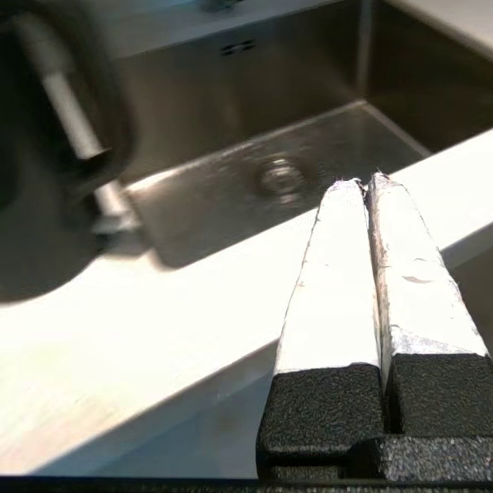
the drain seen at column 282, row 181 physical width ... 8 cm
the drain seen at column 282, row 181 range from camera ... 80 cm
